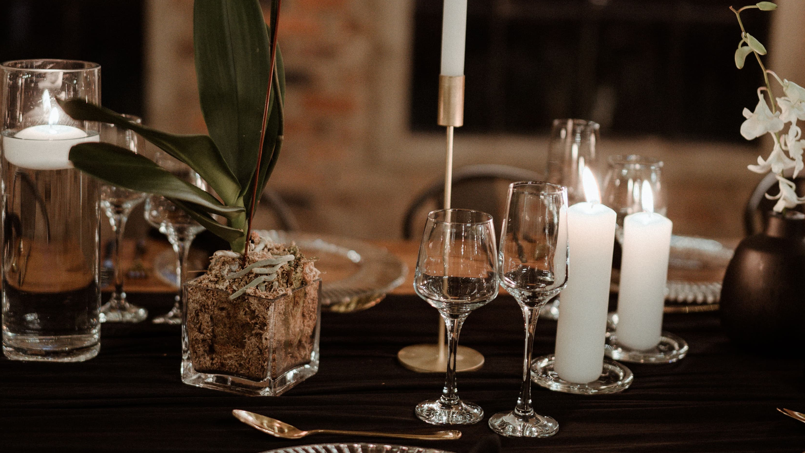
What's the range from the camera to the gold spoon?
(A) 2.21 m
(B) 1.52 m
B
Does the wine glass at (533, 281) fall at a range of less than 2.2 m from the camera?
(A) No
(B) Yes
B
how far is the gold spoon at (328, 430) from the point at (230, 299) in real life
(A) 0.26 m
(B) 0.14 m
B
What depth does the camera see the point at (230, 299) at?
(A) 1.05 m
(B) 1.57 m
B
